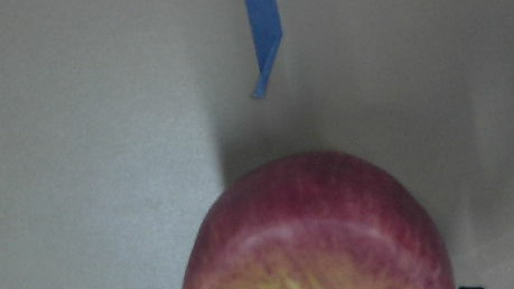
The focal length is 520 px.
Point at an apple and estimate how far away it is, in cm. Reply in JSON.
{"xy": [319, 285], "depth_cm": 11.6}
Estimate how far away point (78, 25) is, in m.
0.176
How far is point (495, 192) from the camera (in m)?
0.172
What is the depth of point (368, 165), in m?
0.153
